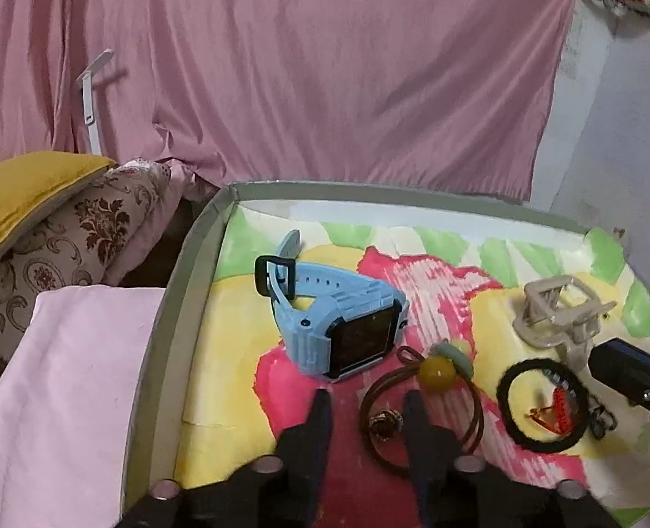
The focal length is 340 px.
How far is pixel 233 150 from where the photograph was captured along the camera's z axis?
1.07 meters

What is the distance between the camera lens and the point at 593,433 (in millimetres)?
121

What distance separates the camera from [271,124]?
102.5 centimetres

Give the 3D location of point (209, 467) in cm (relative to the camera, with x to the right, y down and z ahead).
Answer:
(-4.7, 7.5, 10.9)

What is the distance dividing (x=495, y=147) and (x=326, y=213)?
1.04 meters

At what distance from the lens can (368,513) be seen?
0.10 m

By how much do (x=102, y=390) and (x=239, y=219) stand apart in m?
0.14

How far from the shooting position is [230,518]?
0.179ft

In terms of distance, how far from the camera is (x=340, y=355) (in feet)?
0.45

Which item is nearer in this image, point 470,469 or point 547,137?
point 470,469

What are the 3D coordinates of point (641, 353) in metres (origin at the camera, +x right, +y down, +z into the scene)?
(0.143, 0.035, 0.102)

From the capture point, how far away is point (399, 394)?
0.472 feet

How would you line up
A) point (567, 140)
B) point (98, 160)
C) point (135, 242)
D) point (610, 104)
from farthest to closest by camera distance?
point (567, 140) > point (610, 104) > point (135, 242) > point (98, 160)

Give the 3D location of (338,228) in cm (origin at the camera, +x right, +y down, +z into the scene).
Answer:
(0.9, -2.7, 25.5)

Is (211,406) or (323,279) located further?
(323,279)

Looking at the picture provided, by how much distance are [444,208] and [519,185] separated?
1.08 meters

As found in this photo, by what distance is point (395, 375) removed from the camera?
15.0 cm

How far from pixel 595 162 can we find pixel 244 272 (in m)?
1.32

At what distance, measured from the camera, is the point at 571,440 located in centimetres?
11.3

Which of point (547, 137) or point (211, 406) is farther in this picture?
point (547, 137)

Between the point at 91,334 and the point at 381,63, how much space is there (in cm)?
102.5

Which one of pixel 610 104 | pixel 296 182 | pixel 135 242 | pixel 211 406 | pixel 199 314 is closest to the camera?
pixel 211 406

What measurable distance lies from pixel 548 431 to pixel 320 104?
104.9 cm
